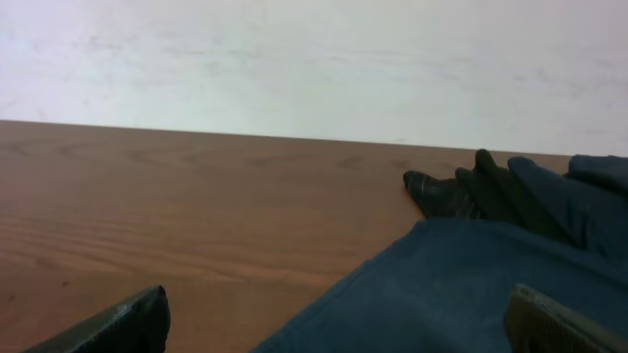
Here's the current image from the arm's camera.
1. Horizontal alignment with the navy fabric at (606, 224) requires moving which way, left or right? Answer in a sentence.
Relative to the end effector, the navy fabric at (606, 224) falls on the right.
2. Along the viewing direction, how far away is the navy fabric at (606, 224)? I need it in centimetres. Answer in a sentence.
The image puts the navy fabric at (606, 224) at a depth of 33.9 cm.
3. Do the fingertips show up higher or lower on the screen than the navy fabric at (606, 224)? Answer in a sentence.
In the photo, the fingertips appear lower than the navy fabric at (606, 224).
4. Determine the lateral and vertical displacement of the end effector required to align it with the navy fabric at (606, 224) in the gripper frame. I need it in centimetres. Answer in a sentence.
In the tool frame, pointing the fingers straight at the navy fabric at (606, 224) calls for a shift of 27.0 cm right and 10.3 cm down.
